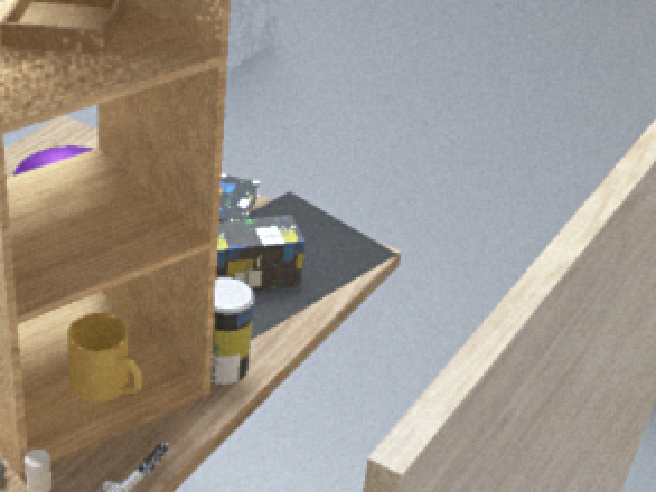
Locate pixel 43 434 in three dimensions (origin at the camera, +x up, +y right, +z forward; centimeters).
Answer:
(-22.1, -32.8, 132.3)

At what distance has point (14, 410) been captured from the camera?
1.215 metres

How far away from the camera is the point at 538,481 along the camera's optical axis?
1.046 meters

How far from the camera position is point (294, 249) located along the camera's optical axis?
1.581m

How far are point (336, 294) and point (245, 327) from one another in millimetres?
245

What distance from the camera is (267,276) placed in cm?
159.3

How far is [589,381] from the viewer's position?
1075mm

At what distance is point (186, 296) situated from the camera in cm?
136.9

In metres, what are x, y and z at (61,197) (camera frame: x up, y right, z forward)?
(0.056, -0.307, 1.325)

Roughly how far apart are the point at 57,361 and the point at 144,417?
148 millimetres

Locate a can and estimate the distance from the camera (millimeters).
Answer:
(231, 332), 1388 millimeters

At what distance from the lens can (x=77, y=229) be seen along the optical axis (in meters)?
1.278

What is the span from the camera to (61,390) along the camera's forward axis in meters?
1.386
